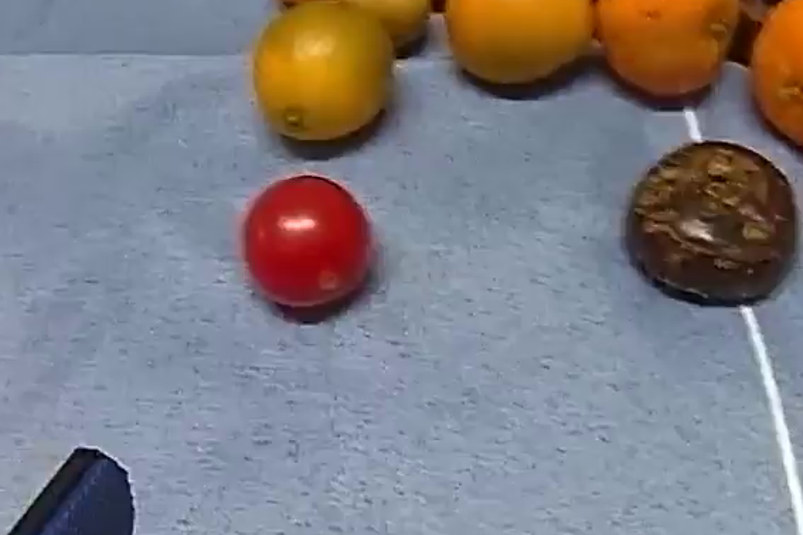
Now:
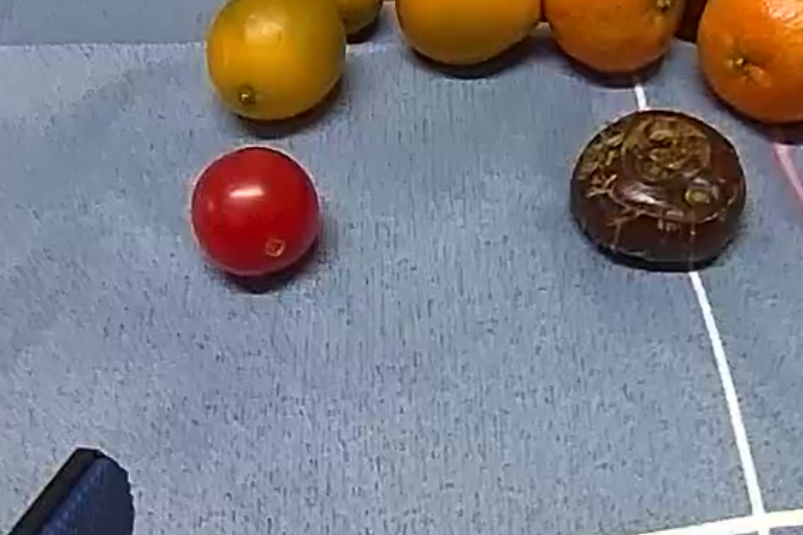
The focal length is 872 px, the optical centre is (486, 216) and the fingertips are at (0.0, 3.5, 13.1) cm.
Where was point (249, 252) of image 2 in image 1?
[302, 283]
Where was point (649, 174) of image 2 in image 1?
[706, 210]
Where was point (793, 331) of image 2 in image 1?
out of view
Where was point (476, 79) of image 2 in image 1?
[527, 101]
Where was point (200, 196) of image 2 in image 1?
[251, 224]
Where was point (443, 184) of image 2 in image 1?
[496, 212]
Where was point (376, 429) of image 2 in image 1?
[431, 467]
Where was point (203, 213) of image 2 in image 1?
[253, 241]
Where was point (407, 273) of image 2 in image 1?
[461, 305]
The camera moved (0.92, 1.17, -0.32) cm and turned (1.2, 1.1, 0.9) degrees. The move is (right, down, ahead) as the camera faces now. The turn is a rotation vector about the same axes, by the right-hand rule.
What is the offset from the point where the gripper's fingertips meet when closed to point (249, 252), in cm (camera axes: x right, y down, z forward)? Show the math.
In image 1: (302, 283)
Lens distortion: small
Without the rotation = (302, 283) rotated by (-1.2, -1.1, -0.9) degrees = (285, 305)
Parallax in y = 305 - 252 = 53 px
Pixels from centre = 305 - 216 = 89 px
Depth = (focal length * move down - pixels from centre * move ahead) / parallax = (872 * 1.17 - 89 * (-0.32)) / 53 = (1020.24 - (-28.48)) / 53 = 1048.72 / 53 = 19.8 cm
Right of the camera = (x - centre x) * depth / focal length = (249 - 486) * 19.8 / 872 = -5.4 cm
Down from the camera = (y - centre y) * depth / focal length = (252 - 216) * 19.8 / 872 = 0.8 cm
From the fingertips = (right, down, depth) - fingertips = (-5.4, 0.8, 19.8) - (0.0, 3.5, 13.1) = (-5.4, -2.7, 6.7) cm
Between the fingers? no
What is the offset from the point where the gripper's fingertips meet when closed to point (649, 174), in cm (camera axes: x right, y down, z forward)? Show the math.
In image 1: (706, 210)
Lens distortion: small
Without the rotation = (706, 210) rotated by (-1.2, -1.1, -0.9) degrees = (688, 225)
Parallax in y = 225 - 174 = 51 px
Pixels from centre = 225 - 216 = 9 px
Depth = (focal length * move down - pixels from centre * move ahead) / parallax = (872 * 1.17 - 9 * (-0.32)) / 51 = (1020.24 - (-2.88)) / 51 = 1023.12 / 51 = 20.1 cm
Right of the camera = (x - centre x) * depth / focal length = (649 - 486) * 20.1 / 872 = 3.8 cm
Down from the camera = (y - centre y) * depth / focal length = (174 - 216) * 20.1 / 872 = -1.0 cm
From the fingertips = (right, down, depth) - fingertips = (3.8, -1.0, 20.1) - (0.0, 3.5, 13.1) = (3.8, -4.5, 7.0) cm
Between the fingers? no
